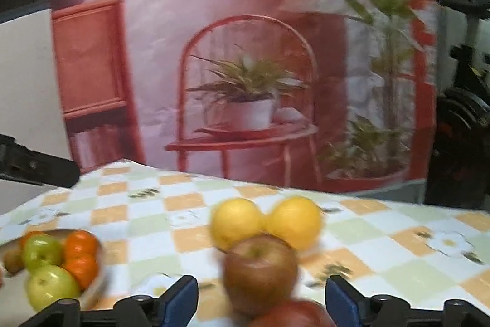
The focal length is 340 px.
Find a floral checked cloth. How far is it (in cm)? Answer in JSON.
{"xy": [488, 262], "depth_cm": 28.6}
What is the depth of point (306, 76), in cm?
96.4
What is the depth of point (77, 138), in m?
0.818
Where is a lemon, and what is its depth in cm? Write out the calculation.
Location: (237, 222)
Edge pixels: (210, 234), (258, 208)
Size in the image = √((258 - 210)² + (234 - 208)²) = 55 px
True size ≈ 5.4 cm
Depth = focal length · true size / size in the image = 340 · 5.4 / 55 = 33.4 cm
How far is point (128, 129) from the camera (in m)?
0.858
